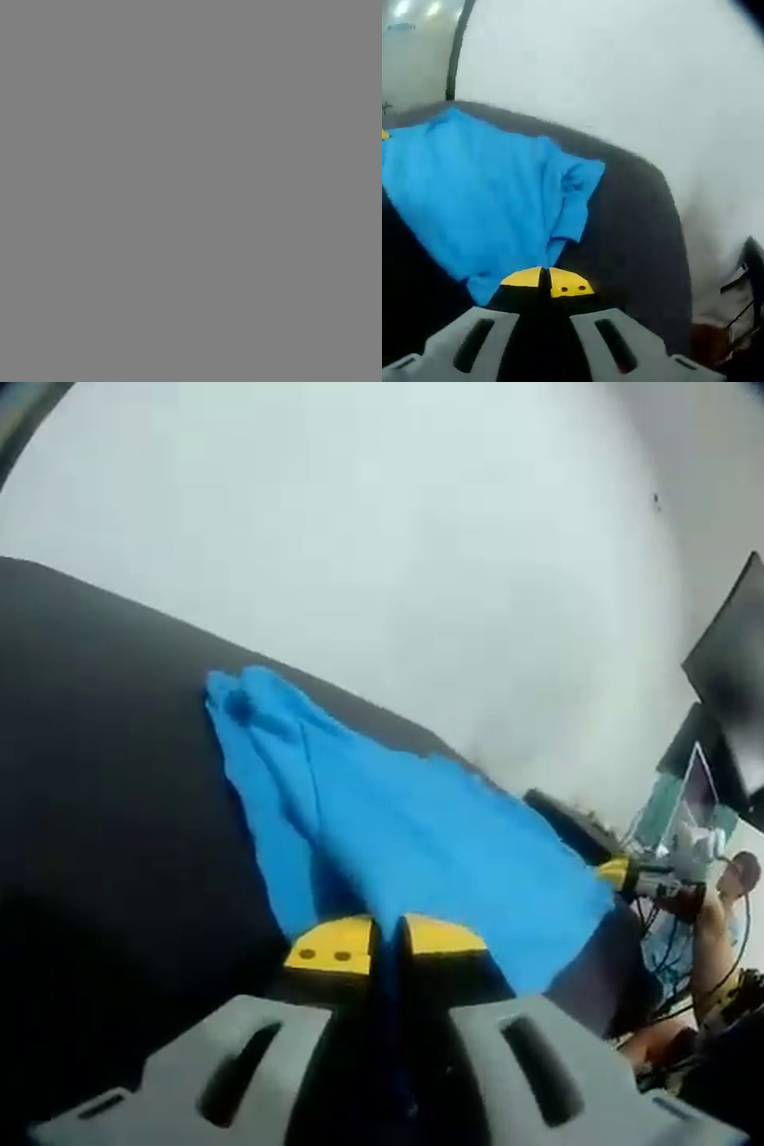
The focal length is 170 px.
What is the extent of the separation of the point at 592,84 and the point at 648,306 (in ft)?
2.175

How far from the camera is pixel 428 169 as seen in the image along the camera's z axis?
172mm

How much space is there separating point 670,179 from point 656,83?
364 mm

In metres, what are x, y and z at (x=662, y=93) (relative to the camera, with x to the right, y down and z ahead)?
(0.332, -0.337, 0.463)

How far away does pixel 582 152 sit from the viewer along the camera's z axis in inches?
16.55

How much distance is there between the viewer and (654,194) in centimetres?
34.6

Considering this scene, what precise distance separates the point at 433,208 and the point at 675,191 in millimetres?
735

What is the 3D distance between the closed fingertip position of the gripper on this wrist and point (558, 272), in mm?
25

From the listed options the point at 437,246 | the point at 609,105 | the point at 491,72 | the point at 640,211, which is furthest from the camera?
the point at 491,72

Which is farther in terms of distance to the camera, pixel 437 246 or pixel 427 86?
pixel 427 86

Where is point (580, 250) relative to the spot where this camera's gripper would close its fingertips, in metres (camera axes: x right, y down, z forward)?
(0.017, 0.005, 0.034)

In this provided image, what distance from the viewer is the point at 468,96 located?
2.514ft

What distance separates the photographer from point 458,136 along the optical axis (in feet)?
0.864

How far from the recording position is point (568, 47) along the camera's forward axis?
0.494 metres

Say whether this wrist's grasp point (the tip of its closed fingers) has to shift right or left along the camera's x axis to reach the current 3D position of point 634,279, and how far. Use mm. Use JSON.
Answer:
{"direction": "right", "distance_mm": 73}

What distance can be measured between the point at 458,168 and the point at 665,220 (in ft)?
1.153

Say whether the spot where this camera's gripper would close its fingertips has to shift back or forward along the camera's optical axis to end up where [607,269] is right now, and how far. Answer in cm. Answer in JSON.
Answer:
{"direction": "forward", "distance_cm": 2.3}

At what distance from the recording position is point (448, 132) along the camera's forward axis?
26.4 cm

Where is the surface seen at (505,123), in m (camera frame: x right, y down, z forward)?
(-0.211, -0.219, 0.474)

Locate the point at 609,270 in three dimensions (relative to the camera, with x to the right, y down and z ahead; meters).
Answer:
(0.038, 0.078, 0.152)

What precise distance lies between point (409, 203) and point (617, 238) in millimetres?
248

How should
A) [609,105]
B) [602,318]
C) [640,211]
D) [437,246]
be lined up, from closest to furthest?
[602,318] < [437,246] < [640,211] < [609,105]

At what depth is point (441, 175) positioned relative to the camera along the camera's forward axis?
17.4 centimetres

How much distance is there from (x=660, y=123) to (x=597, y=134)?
255 mm

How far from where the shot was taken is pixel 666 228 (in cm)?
25.0

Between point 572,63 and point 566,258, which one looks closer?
point 566,258

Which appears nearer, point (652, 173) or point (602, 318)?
point (602, 318)
